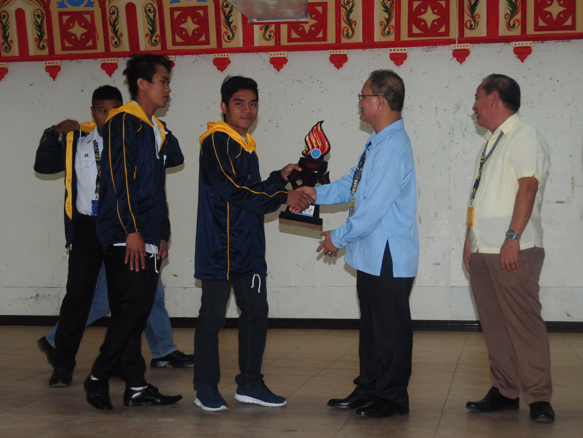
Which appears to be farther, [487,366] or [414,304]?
[414,304]

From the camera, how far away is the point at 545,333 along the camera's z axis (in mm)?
3174

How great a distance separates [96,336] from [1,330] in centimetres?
117

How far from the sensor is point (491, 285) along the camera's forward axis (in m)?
3.34

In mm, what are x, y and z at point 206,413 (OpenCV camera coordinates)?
(-432, 991, 3319)

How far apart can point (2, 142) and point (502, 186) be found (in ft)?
17.2

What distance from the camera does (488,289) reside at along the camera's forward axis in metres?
3.35

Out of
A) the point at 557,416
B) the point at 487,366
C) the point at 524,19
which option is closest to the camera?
the point at 557,416

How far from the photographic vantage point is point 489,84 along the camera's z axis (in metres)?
3.32

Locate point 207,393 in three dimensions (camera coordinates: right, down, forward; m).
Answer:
(-0.44, 0.90, 3.35)

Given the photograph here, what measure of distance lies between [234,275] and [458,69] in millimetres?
3622

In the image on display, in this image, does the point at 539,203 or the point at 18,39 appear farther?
the point at 18,39

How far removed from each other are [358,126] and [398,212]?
9.76ft

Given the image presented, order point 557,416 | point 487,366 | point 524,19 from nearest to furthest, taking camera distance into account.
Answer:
point 557,416, point 487,366, point 524,19

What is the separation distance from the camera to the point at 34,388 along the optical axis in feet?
12.9

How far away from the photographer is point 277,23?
6.05 m

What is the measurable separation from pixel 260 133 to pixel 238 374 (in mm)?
3086

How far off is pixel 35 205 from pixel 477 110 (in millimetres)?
4768

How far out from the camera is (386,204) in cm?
318

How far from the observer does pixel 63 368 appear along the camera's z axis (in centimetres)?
403

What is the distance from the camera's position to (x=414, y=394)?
3.71 m

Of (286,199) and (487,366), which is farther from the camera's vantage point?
(487,366)

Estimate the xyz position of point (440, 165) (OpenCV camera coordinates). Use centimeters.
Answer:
(138, -49, 602)
